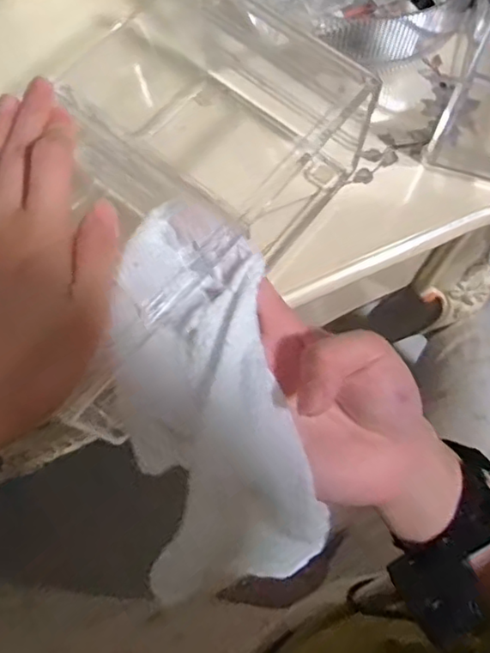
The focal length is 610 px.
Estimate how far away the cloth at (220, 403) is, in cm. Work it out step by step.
Opposite edges: (172, 203), (246, 579)
Actual size ≈ 17.4 cm
Size in the image = √((246 − 172)² + (579 − 203)²) = 383 px
Depth = focal length × actual size / size in the image = 610 × 17.4 / 383 = 27.7 cm
